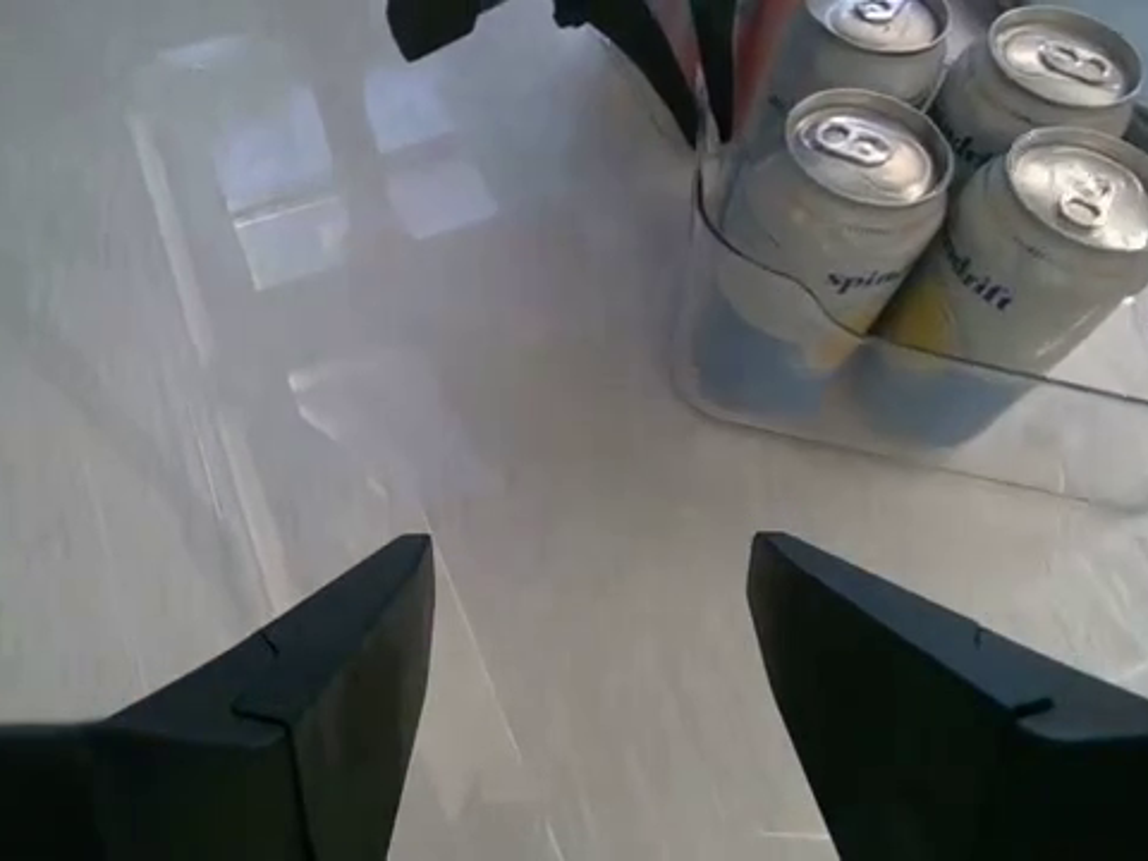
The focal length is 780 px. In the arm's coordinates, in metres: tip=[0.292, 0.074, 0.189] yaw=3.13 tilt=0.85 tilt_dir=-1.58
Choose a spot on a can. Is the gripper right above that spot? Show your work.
Can: at (1043, 75)
Going straight down, the gripper lands at: (558, 739)
Gap right in the image ~ 0.178 m
Gap up in the image ~ 0.214 m
Image right, in the arm's axes = (cos(yaw), sin(yaw)) = (cos(3.13), sin(3.13)) = (-1.000, 0.012)
Image up, in the arm's axes = (-sin(yaw), cos(yaw)) = (-0.012, -1.000)
Move = gap right * image right + gap up * image up = 0.178 * (-1.000, 0.012) + 0.214 * (-0.012, -1.000) = (-0.181, -0.212) m
Target = tip + move = (0.292, 0.074) + (-0.181, -0.212) = (0.111, -0.138) m
Length of the move = sqrt((-0.181)**2 + (-0.212)**2) = 0.279 m
Lined up (within 0.02 m)? 0.279 >= 0.02, so no
